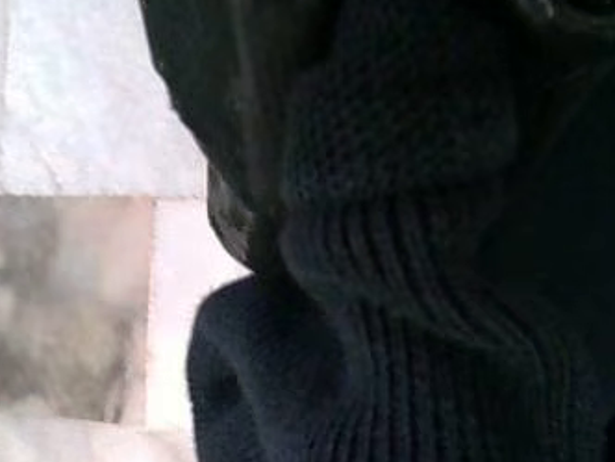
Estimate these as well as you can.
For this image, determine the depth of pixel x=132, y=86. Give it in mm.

854 mm

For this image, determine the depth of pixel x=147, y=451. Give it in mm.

951 mm

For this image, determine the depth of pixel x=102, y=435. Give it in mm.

969 mm

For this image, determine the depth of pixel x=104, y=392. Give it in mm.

952 mm

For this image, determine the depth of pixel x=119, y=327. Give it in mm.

924 mm

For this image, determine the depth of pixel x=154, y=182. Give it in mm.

868 mm

